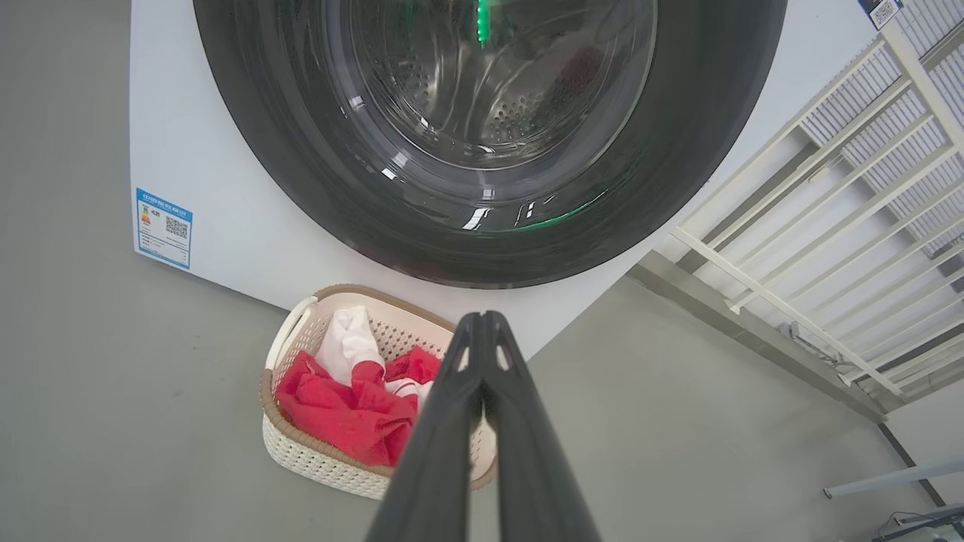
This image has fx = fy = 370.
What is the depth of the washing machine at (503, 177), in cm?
42.1
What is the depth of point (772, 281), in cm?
157.8
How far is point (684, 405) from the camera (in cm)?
97.3
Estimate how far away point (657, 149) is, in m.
0.346
